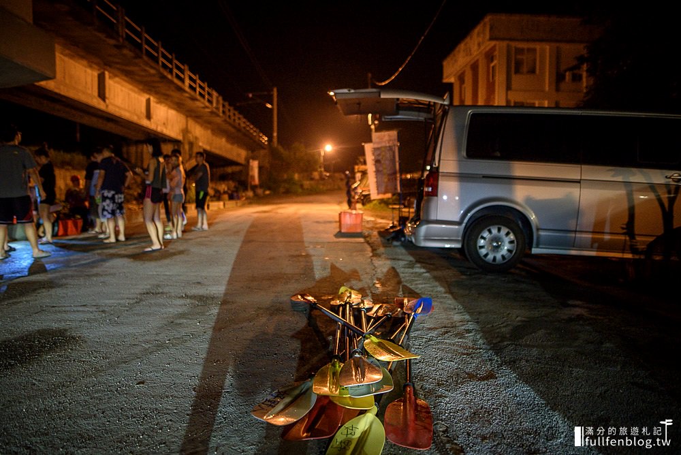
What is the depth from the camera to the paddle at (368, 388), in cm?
250.4
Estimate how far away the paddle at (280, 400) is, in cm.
240.4
